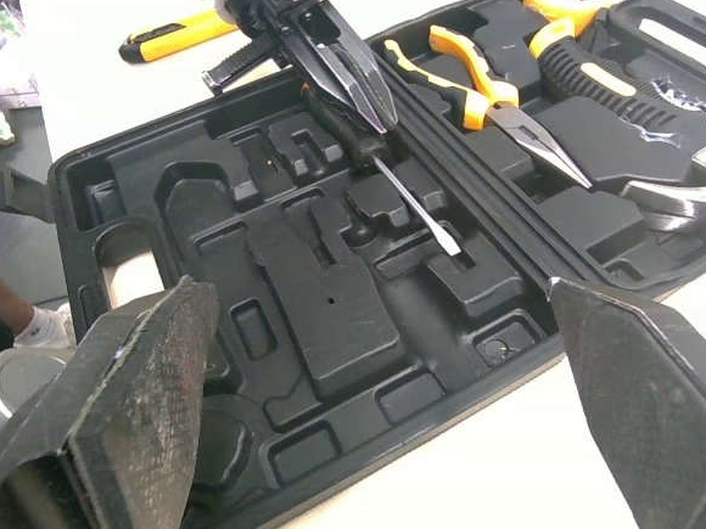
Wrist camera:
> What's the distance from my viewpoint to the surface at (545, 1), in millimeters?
Approx. 298 mm
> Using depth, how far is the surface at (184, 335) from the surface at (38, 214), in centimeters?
Approx. 20 cm
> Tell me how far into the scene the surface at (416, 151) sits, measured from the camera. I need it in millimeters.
Approx. 245 mm
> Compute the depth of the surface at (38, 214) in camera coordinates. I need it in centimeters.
Approx. 23 cm
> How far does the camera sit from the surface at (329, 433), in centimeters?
Approx. 17 cm
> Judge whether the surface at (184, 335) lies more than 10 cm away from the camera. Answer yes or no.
No
